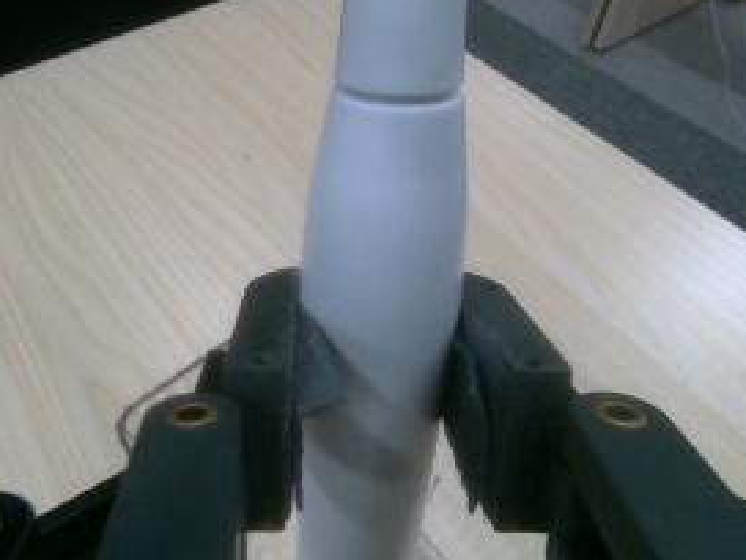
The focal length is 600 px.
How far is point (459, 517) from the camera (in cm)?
25.3
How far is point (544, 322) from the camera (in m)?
0.314
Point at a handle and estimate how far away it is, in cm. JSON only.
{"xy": [379, 289], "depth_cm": 8.3}
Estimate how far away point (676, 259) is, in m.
0.342
